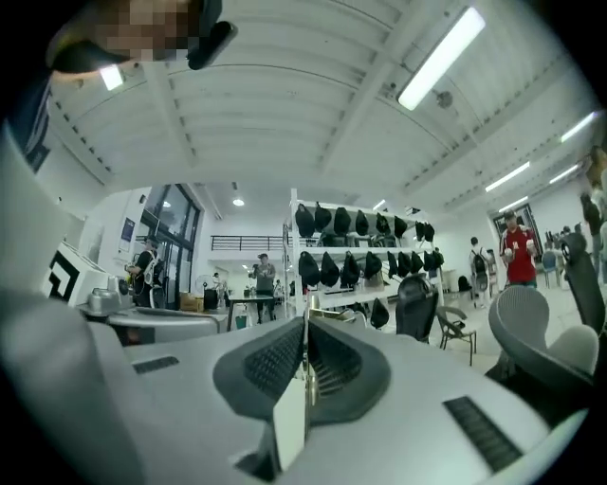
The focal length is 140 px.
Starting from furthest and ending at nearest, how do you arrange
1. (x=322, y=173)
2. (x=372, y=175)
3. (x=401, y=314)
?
(x=372, y=175), (x=322, y=173), (x=401, y=314)

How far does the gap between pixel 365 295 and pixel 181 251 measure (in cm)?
608.7

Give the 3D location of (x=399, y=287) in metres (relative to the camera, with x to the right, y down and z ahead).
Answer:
(0.631, 0.283, 0.838)

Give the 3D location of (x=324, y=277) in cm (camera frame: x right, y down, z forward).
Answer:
(14.5, 23.6, 104.0)

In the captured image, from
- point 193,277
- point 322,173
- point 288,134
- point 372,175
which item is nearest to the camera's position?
point 288,134

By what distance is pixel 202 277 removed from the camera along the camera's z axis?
478.7 centimetres

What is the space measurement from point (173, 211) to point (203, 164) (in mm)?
3755

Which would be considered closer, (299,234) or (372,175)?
(299,234)

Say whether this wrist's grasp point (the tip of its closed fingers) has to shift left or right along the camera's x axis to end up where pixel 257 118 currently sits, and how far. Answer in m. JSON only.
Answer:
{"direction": "left", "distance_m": 0.530}

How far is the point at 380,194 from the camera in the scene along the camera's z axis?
2.515 m

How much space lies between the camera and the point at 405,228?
1418 millimetres

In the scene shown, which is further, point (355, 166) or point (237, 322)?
point (237, 322)

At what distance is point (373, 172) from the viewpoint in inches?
87.91

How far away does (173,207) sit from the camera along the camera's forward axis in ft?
12.517

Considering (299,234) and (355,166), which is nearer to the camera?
(299,234)

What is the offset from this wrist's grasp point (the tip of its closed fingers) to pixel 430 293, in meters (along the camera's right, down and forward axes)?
(0.837, 0.266, 0.643)

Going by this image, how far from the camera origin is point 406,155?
178.5 cm

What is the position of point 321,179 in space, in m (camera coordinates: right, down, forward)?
(0.268, -1.057, 2.170)

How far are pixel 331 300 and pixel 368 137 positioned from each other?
2.039m

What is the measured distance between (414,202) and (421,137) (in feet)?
5.280

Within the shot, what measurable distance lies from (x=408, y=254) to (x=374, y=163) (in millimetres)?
1556

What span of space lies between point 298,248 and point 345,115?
1.567m

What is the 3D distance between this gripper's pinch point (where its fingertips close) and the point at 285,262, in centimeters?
152.9

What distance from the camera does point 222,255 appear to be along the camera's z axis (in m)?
6.128

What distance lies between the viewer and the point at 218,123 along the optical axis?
120.4 cm

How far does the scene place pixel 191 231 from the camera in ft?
16.734

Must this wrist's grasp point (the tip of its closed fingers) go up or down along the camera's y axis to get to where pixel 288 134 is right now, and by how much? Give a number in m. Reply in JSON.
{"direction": "up", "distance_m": 1.431}
